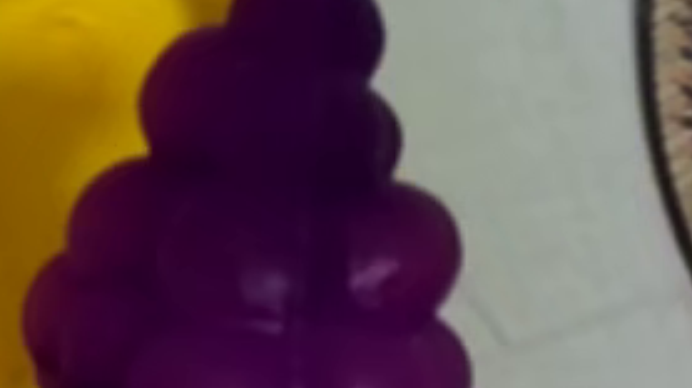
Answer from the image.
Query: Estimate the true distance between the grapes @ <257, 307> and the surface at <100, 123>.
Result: 263 millimetres
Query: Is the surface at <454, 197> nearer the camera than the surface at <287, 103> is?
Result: no
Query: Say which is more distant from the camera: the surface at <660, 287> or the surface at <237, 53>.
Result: the surface at <660, 287>
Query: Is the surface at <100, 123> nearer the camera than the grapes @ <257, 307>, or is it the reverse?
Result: the grapes @ <257, 307>
